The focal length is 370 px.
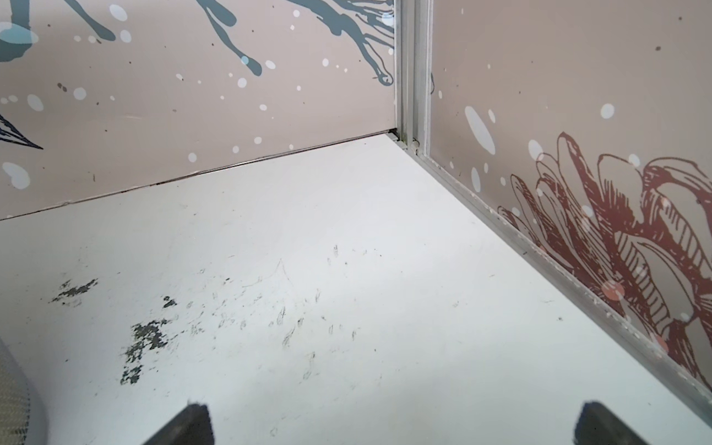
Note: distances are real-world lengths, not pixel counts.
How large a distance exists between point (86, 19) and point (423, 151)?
0.406m

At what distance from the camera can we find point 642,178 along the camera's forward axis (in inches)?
9.43

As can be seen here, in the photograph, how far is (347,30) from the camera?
46.6 cm

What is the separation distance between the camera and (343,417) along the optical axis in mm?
216

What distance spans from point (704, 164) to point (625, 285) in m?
0.117

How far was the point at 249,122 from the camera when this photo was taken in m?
0.484

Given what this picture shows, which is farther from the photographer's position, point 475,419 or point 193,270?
point 193,270

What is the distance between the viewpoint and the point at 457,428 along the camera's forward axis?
203 mm

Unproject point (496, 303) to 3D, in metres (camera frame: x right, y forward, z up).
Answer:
(0.105, 0.267, -0.056)

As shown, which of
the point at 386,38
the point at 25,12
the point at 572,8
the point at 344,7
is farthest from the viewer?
the point at 386,38

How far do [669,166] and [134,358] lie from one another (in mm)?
367

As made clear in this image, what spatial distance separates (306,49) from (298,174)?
149mm

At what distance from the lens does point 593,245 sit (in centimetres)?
30.2

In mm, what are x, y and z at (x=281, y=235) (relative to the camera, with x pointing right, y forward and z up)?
(-66, 351, -11)

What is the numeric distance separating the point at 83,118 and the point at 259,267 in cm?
27.3

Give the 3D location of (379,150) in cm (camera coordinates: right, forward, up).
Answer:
(3.2, 47.3, 8.7)

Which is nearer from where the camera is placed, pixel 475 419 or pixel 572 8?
pixel 475 419

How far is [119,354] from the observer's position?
0.264 metres

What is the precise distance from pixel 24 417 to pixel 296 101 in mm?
379

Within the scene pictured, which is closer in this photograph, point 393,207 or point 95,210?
point 393,207

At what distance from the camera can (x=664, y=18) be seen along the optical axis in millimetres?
195

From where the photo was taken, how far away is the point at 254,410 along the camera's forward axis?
224 millimetres

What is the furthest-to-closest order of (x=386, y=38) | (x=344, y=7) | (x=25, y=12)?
(x=386, y=38)
(x=344, y=7)
(x=25, y=12)
